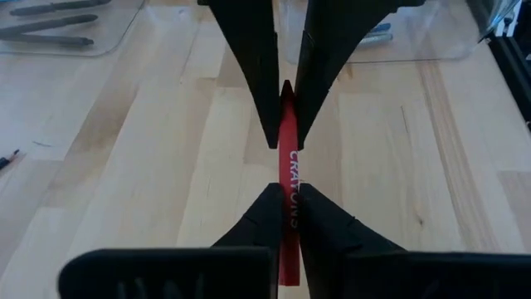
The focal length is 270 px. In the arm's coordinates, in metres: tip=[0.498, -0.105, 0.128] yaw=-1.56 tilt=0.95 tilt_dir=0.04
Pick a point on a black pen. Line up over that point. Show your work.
Black pen: at (4, 160)
Where the gripper would land: (286, 265)
Error right in the image ~ -0.289 m
Error up in the image ~ 0.101 m
Image right, in the arm's axes = (cos(yaw), sin(yaw)) = (cos(-1.56), sin(-1.56)) = (0.011, -1.000)
Image up, in the arm's axes = (-sin(yaw), cos(yaw)) = (1.000, 0.011)
Move = error right * image right + error up * image up = -0.289 * (0.011, -1.000) + 0.101 * (1.000, 0.011) = (0.098, 0.290) m
Goal = tip + move = (0.498, -0.105) + (0.098, 0.290) = (0.596, 0.185) m
Length of the move = sqrt(0.098**2 + 0.290**2) = 0.306 m
Lined up before moving (within 0.02 m)? 0.306 >= 0.02, so no
